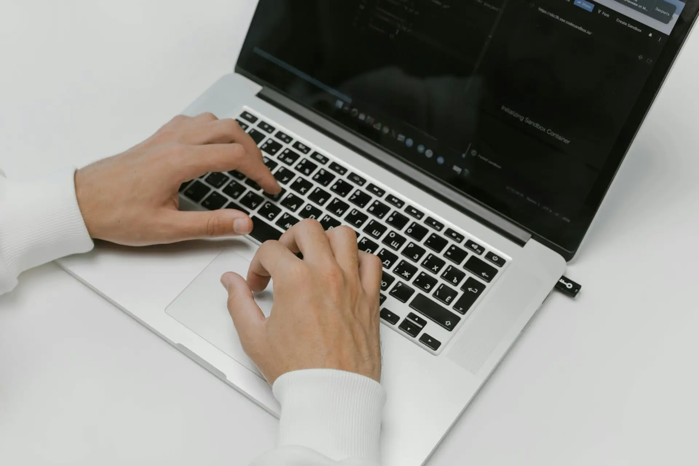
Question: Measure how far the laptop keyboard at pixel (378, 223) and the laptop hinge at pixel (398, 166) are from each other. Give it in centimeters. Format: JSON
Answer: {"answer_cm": 6.9}

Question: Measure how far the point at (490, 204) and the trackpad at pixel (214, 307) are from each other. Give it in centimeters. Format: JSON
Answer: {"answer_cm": 24.9}

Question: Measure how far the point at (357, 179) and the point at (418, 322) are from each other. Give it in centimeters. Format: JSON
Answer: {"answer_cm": 15.2}

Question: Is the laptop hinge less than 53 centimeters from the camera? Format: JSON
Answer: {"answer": false}

